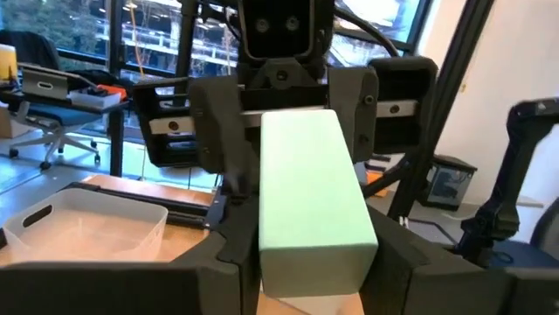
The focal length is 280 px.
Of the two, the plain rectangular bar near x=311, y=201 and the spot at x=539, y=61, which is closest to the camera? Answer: plain rectangular bar near x=311, y=201
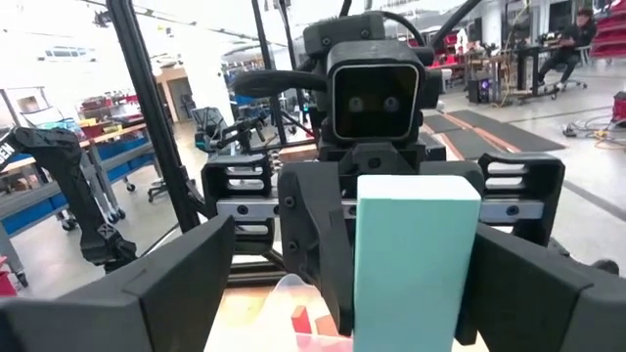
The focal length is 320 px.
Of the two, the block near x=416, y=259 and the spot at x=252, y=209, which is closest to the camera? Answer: block near x=416, y=259
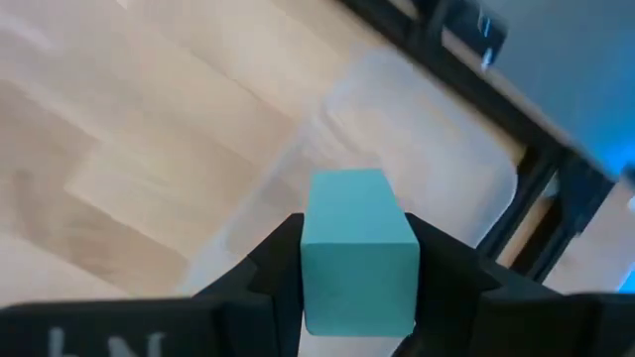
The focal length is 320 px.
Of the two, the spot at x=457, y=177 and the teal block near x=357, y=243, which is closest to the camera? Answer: teal block near x=357, y=243
